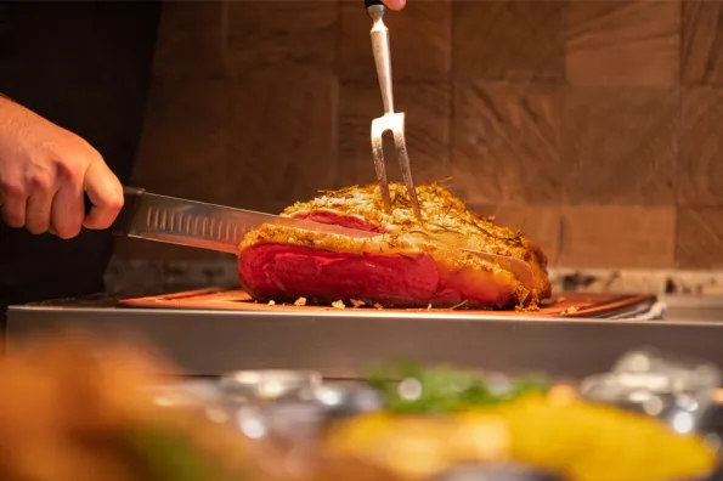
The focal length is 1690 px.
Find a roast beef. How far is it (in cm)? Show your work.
Pixel: (389, 254)
Edges: (241, 249), (544, 259)
Size in the image = √((544 − 241)² + (259 − 249)²) = 303 px
Real size ≈ 22.8 cm
Distance = focal length × real size / size in the image = 1690 × 22.8 / 303 = 127.2 cm
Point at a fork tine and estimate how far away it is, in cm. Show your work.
Pixel: (405, 162)
Edges: (396, 113), (418, 219)
Size in the image = √((418 − 396)² + (219 − 113)²) = 108 px
Real size ≈ 8.4 cm
Distance = focal length × real size / size in the image = 1690 × 8.4 / 108 = 131.4 cm
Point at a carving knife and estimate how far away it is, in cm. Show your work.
Pixel: (232, 227)
Edges: (86, 209), (527, 264)
Size in the image = √((527 − 86)² + (264 − 209)²) = 444 px
Real size ≈ 34.4 cm
Distance = focal length × real size / size in the image = 1690 × 34.4 / 444 = 130.9 cm
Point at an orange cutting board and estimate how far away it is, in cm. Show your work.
Pixel: (244, 303)
Edges: (120, 303), (653, 303)
Size in the image = 653 − 120 = 533 px
Real size ≈ 41.8 cm
Distance = focal length × real size / size in the image = 1690 × 41.8 / 533 = 132.5 cm
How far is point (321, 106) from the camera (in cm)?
169.7
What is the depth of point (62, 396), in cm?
61.9
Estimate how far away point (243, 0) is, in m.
1.710
